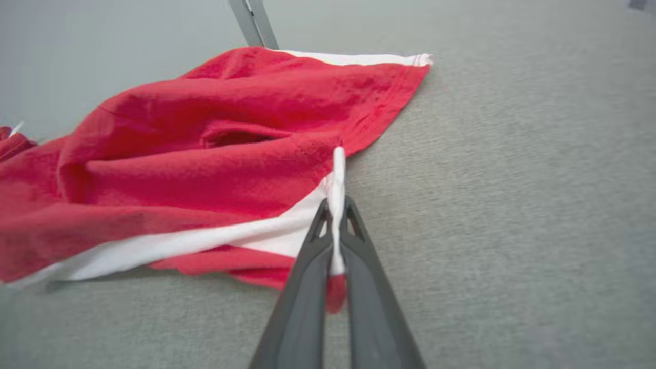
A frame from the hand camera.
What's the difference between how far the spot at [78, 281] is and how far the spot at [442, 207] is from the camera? That's about 2.9 cm.
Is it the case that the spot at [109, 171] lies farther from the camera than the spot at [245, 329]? Yes
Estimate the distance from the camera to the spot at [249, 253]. 14.2 cm from the camera.
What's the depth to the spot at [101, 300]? The depth is 15.9 cm.
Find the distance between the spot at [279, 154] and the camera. About 15.2 cm from the camera.
